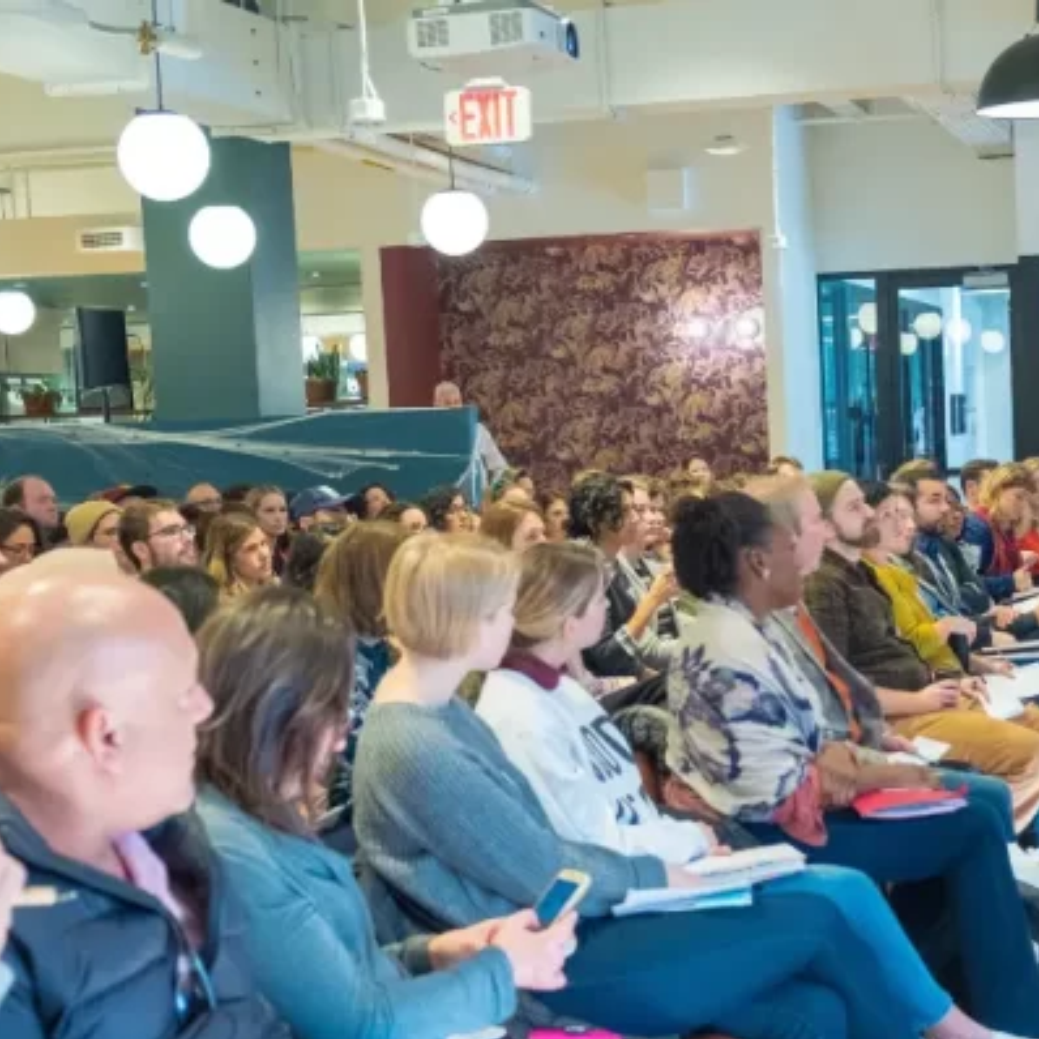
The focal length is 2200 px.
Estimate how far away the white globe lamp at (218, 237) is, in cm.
977.3
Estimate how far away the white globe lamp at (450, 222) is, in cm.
993.0
